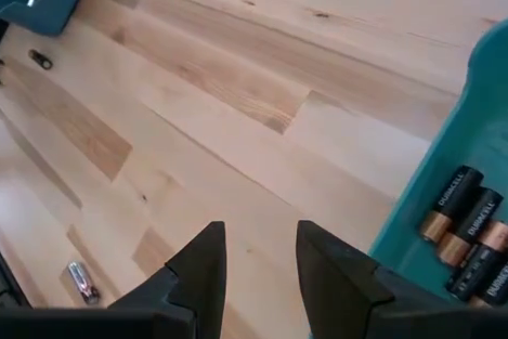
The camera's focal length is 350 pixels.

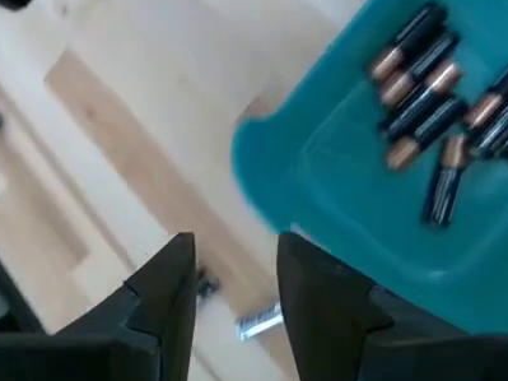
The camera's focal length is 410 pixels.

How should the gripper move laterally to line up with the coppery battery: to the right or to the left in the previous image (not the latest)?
right
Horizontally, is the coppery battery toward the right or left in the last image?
right
